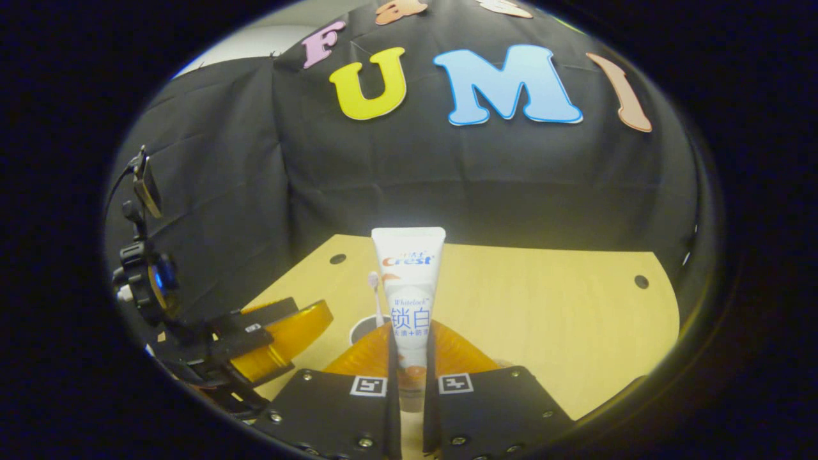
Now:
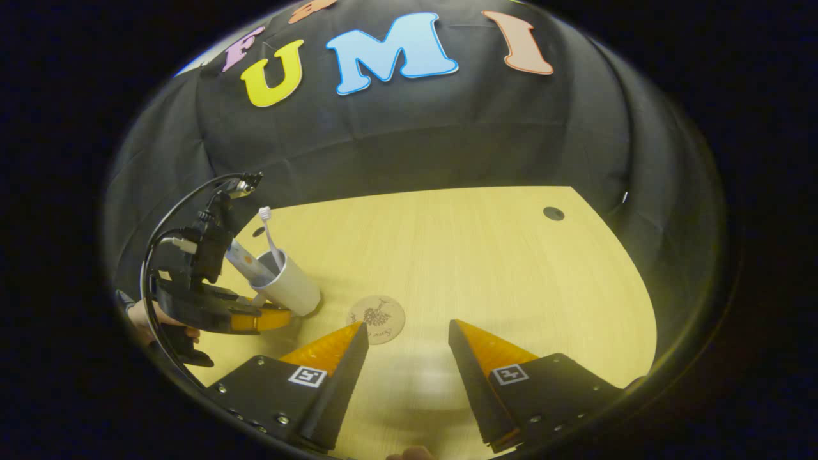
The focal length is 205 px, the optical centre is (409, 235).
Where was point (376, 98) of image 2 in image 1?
[494, 136]
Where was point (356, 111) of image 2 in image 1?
[469, 147]
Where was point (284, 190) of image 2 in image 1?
[369, 217]
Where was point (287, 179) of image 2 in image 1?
[376, 207]
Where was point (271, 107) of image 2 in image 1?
[367, 122]
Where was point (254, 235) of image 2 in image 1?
[332, 262]
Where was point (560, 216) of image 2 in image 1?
[645, 284]
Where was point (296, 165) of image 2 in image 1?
[390, 194]
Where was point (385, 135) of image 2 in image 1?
[500, 181]
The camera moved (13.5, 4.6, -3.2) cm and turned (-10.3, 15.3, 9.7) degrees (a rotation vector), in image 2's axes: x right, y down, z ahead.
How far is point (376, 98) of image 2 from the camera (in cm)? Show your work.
In image 1: (494, 136)
Lens distortion: too large to triangulate
Estimated depth ≈ 43.6 cm
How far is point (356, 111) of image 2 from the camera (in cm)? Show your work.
In image 1: (469, 147)
Lens distortion: too large to triangulate
Estimated depth ≈ 47.3 cm
